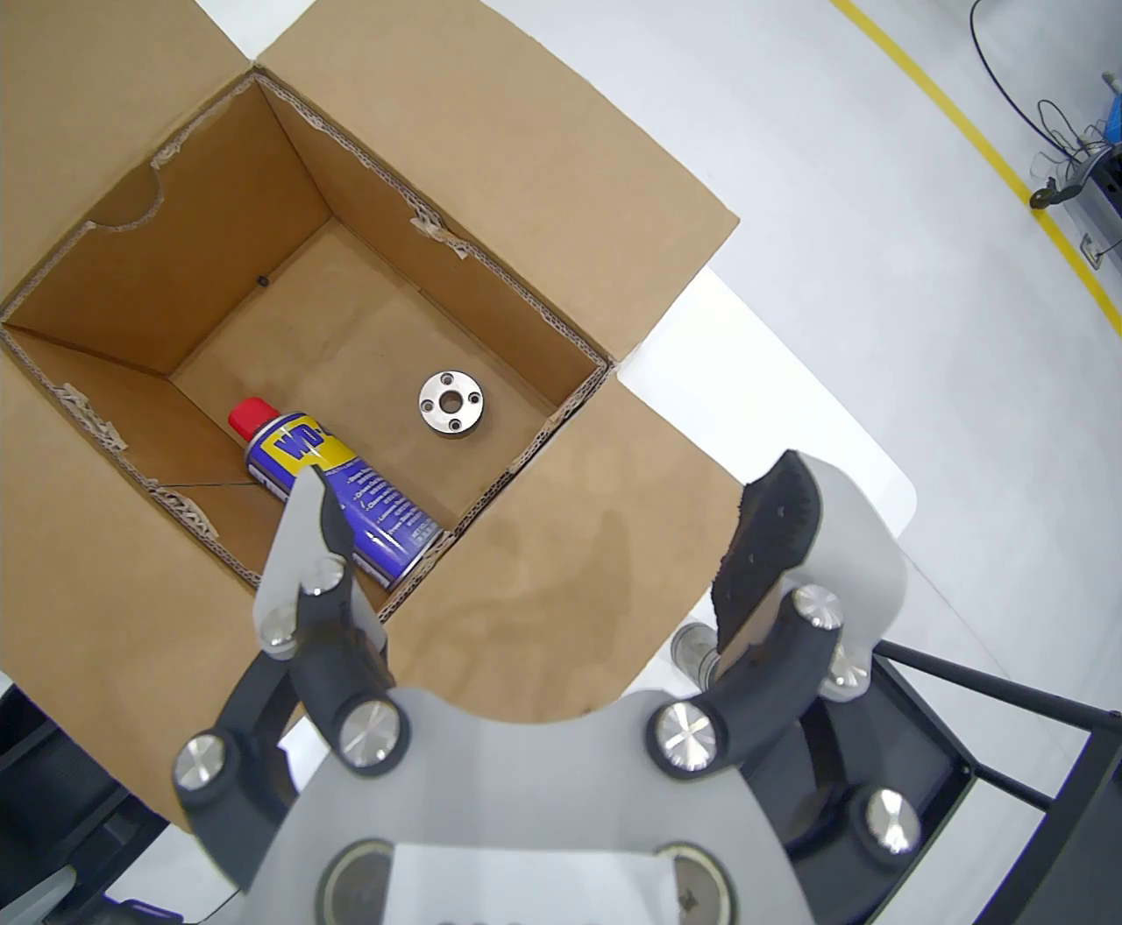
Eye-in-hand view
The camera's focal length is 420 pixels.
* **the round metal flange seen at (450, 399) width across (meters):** 0.057
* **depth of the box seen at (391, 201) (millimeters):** 275
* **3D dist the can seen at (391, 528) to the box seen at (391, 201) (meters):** 0.236
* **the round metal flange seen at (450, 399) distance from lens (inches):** 15.2
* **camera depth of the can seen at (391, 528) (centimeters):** 32.4
